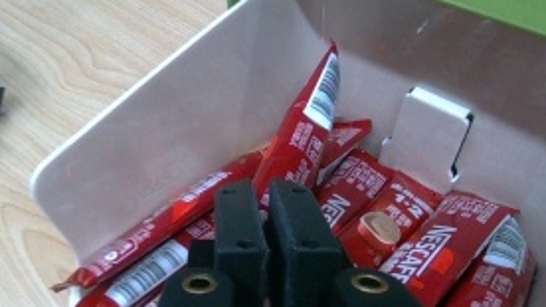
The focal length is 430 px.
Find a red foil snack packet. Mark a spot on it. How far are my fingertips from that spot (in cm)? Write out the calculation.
Where the fingertips would meet: pixel (250, 222), depth ≈ 11.2 cm
Red foil snack packet: pixel (428, 262), depth ≈ 13.9 cm
Forward = object depth - fingertip depth = 13.9 - 11.2 = 2.7 cm
Right of the fingertips ≈ 6.0 cm
Down from the fingertips ≈ 1.4 cm
Distance = √(forward² + right² + down²) = √(2.7² + 6.0² + 1.4²) = 6.7 cm
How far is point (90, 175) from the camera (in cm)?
14.1
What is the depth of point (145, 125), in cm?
14.8
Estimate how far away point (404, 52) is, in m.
0.16
